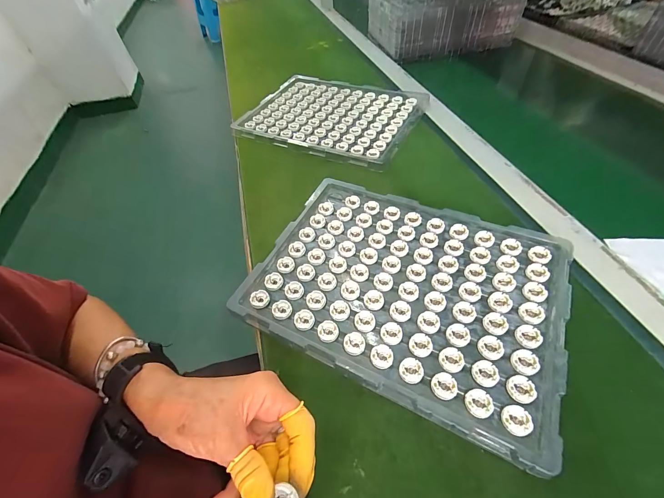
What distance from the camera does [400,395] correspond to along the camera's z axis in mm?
276

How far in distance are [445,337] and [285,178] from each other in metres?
0.364

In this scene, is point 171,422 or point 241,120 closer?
point 171,422

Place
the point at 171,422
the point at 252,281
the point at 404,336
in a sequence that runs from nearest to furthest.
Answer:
the point at 171,422 → the point at 404,336 → the point at 252,281

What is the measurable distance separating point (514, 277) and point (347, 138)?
1.206 feet

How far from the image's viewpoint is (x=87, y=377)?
283 mm

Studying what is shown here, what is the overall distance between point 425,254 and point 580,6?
1159 millimetres

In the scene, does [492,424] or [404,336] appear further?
[404,336]

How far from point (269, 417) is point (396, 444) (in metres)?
0.125

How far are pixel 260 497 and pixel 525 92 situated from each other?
175.5 cm

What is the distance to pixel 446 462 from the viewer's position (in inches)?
9.82

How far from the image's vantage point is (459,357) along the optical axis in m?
0.291

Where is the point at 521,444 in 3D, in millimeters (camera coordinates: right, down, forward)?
(158, 163, 243)

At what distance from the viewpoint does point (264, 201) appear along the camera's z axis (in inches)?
19.77

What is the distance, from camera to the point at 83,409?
9.20 inches

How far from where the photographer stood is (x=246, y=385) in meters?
0.221

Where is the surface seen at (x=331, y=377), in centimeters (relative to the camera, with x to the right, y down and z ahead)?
(0.0, 13.2, 30.0)

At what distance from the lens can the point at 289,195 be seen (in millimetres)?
498

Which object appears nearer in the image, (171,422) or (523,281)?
(171,422)

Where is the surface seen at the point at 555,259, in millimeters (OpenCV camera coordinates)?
(268, 13, 347)

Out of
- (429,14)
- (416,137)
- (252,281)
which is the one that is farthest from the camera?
(429,14)

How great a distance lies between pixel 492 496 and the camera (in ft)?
0.765

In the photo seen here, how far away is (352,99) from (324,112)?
0.073 meters
